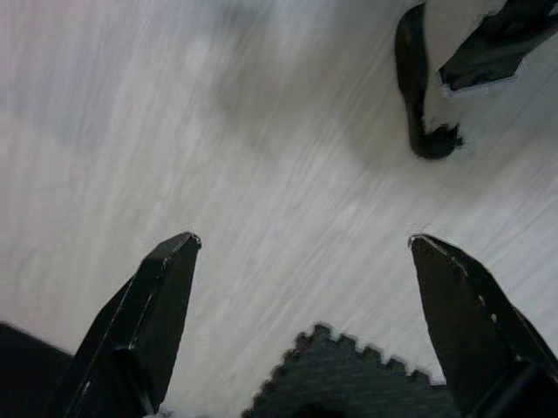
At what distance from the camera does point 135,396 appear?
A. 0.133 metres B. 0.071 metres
B. 0.071 metres
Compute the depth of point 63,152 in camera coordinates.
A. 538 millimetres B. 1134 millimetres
A. 538 millimetres
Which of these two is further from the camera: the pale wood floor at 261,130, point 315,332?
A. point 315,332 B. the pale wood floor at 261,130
A. point 315,332
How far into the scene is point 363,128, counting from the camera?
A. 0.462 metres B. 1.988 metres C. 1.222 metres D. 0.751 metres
A. 0.462 metres
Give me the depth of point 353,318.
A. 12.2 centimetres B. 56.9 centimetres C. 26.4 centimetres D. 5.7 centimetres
B. 56.9 centimetres
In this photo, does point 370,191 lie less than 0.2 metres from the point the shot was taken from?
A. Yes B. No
B. No
